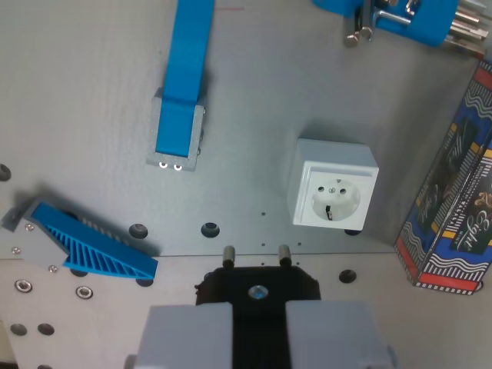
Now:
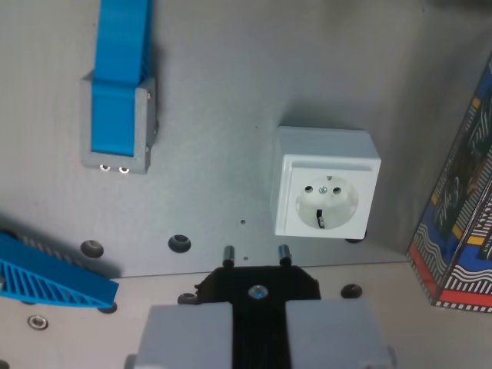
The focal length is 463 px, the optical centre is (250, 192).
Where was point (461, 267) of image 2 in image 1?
[437, 256]
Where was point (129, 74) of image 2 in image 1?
[190, 93]
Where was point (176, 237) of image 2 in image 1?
[207, 224]
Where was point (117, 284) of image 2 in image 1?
[156, 261]
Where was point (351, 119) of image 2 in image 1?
[356, 135]
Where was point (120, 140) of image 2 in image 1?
[178, 144]
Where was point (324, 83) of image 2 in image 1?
[337, 106]
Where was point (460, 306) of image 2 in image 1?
[435, 287]
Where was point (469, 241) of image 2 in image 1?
[443, 235]
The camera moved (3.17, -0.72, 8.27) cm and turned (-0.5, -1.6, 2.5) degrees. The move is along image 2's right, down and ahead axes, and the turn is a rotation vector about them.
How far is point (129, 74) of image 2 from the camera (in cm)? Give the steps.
Same point in image 1: (190, 93)
Lens distortion: small
Corrected for the turn = (190, 93) rotated by (0.5, 1.6, -2.5) degrees = (199, 92)
Parallax in x = 199 - 129 = 70 px
Pixels from centre = 199 - 250 = -51 px
Depth = (focal length * move right - pixels from centre * move ahead) / parallax = (463 * 3.17 - (-51) * 8.27) / 70 = (1467.71 - (-421.77)) / 70 = 1889.48 / 70 = 27.0 cm
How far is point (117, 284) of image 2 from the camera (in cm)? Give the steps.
Same point in image 1: (156, 261)
Lens distortion: small
Corrected for the turn = (156, 261) rotated by (0.5, 1.6, -2.5) degrees = (172, 260)
Parallax in x = 172 - 117 = 55 px
Pixels from centre = 172 - 250 = -78 px
Depth = (focal length * move right - pixels from centre * move ahead) / parallax = (463 * 3.17 - (-78) * 8.27) / 55 = (1467.71 - (-645.06)) / 55 = 2112.77 / 55 = 38.4 cm
